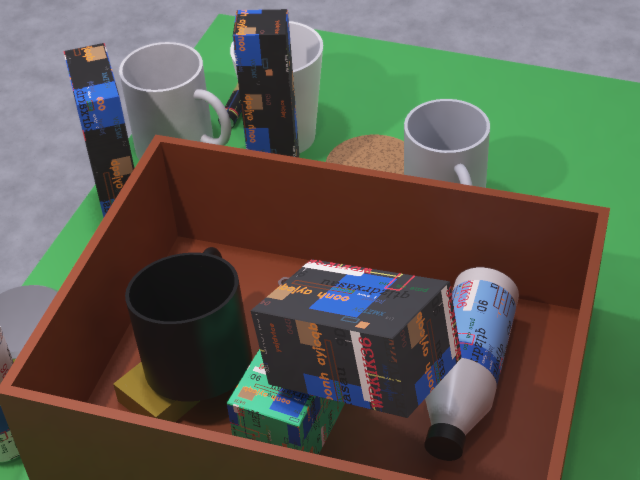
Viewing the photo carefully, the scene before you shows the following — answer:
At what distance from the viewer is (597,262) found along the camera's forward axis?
35.71 inches

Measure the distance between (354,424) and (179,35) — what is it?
7.112ft

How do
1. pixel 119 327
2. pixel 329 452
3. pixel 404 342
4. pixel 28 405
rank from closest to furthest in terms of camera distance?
pixel 404 342 → pixel 28 405 → pixel 329 452 → pixel 119 327

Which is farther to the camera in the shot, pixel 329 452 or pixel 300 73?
pixel 300 73

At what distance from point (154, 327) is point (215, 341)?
4.9 cm

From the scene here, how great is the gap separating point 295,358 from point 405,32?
219.5cm

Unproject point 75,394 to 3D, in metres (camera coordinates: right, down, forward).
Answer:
(-0.200, 0.126, 0.957)

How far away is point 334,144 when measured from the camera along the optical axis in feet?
3.97

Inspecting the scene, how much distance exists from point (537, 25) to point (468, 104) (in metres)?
1.94

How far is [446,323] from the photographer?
83.2cm

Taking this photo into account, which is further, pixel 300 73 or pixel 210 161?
pixel 300 73

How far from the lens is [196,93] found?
3.748 feet

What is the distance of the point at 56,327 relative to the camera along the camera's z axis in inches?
35.51

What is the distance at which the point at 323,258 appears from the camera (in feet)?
3.55

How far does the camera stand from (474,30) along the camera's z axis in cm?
293.1

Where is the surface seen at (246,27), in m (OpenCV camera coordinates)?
(-0.064, -0.186, 1.026)

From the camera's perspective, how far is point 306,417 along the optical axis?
87.5 centimetres
